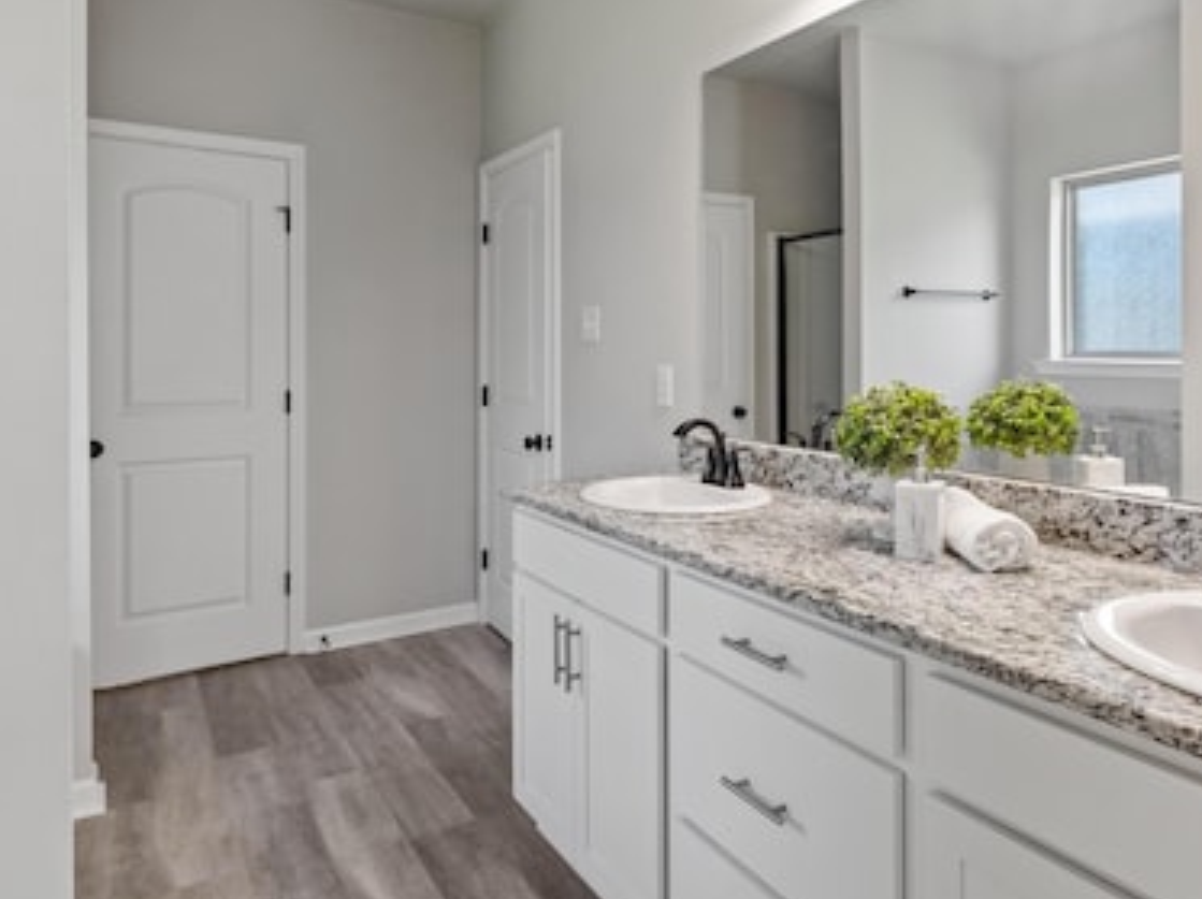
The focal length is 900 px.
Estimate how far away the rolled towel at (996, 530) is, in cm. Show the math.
Endpoints: (941, 514), (1034, 561)
Actual size ≈ 16.5 cm
Apparent size = √((1034 - 941)² + (561 - 514)²) = 104 px
Distance from the camera = focal length · actual size / apparent size = 900 · 16.5 / 104 = 142.8 cm
